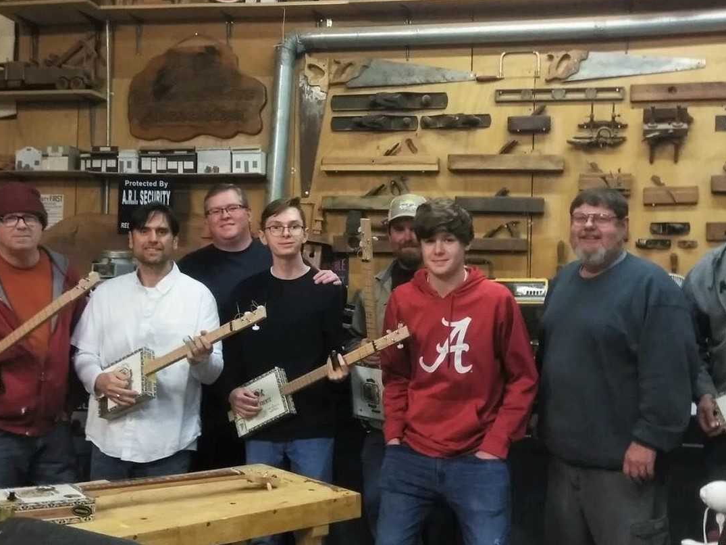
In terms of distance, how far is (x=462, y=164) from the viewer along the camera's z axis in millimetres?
4293

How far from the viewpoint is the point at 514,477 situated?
10.0 ft

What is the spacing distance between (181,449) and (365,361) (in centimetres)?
71

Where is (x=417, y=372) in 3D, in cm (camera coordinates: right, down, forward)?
(17, 31, 243)

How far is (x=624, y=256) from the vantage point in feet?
8.03

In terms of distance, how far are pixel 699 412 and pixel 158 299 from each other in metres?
1.86

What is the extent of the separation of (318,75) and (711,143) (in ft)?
7.20

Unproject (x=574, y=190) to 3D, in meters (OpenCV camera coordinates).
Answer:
(1.16, -0.45, 4.23)

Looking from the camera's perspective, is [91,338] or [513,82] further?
[513,82]

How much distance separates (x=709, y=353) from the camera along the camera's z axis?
2619 mm

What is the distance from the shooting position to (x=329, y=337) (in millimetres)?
2798

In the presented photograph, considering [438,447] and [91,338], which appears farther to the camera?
[91,338]

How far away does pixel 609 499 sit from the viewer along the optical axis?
2.34 meters

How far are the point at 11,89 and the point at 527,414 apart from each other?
386 centimetres

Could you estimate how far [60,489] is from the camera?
2.05 meters

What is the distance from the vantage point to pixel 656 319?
2311 mm

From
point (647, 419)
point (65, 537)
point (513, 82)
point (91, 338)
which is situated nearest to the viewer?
point (65, 537)

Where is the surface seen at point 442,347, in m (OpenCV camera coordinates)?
(0.24, 0.23, 2.38)

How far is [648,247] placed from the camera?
4134 mm

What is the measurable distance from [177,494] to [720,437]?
1758 mm

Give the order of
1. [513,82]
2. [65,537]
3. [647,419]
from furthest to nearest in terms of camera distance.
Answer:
[513,82], [647,419], [65,537]

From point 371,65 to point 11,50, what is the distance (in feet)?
7.82

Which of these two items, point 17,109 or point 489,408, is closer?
point 489,408
